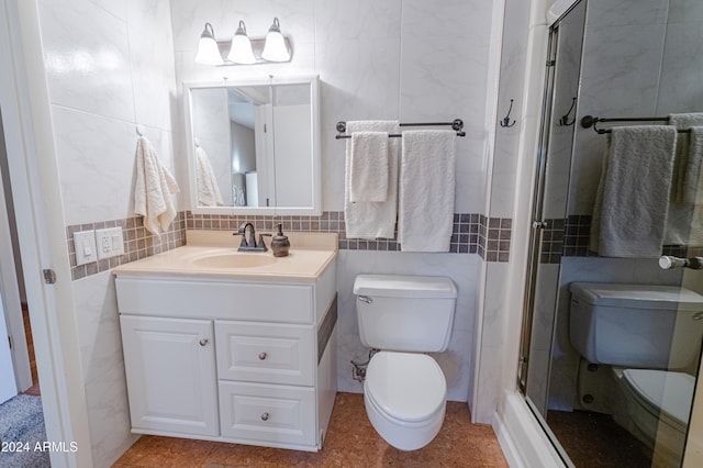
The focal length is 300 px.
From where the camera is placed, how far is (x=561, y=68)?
1303 mm

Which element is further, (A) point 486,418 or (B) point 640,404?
(A) point 486,418

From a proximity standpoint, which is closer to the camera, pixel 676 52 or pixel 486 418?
pixel 676 52

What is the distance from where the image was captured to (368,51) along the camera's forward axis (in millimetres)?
1542

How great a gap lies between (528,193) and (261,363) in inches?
54.5

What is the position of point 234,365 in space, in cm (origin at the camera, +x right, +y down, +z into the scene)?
(-50, 56, 131)

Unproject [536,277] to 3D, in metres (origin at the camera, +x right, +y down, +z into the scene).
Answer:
(0.87, 0.20, 1.42)

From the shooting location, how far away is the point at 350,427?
1.55 m

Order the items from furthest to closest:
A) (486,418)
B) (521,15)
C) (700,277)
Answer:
(486,418)
(521,15)
(700,277)

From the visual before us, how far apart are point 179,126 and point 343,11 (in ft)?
3.53

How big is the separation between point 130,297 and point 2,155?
1.83 m

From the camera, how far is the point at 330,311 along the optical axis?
1544 millimetres

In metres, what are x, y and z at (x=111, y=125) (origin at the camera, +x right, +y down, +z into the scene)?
(-1.00, -0.45, 1.27)

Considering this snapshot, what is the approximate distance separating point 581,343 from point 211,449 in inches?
71.0

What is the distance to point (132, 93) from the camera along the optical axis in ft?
4.54

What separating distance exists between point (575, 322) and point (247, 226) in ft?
5.66

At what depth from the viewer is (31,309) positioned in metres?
1.07

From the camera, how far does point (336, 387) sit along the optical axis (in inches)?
70.9

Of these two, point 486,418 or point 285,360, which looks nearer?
point 285,360

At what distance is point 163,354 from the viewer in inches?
52.6

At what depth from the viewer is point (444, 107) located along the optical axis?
1539mm

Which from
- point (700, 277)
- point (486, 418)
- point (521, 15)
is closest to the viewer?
point (700, 277)

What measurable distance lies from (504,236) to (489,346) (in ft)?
1.83
